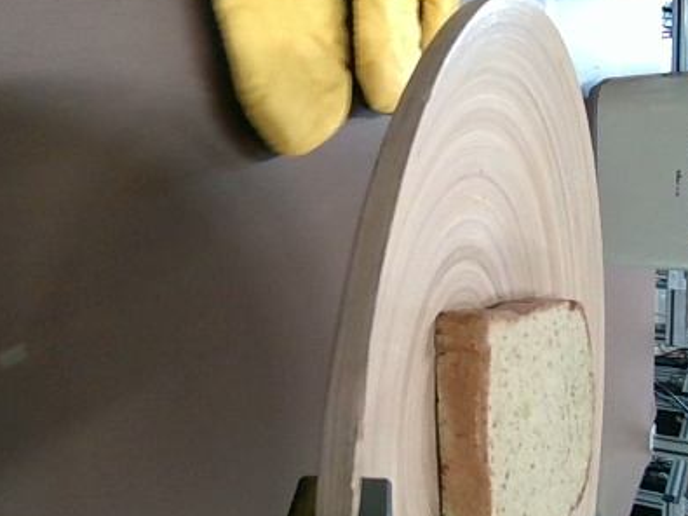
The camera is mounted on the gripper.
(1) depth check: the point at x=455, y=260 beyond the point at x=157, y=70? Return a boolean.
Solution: false
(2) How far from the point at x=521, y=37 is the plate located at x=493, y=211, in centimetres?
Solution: 6.3
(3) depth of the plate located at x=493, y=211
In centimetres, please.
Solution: 25.8
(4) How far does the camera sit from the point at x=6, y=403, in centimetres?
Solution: 23.8
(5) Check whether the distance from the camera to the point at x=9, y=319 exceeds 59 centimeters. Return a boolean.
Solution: false
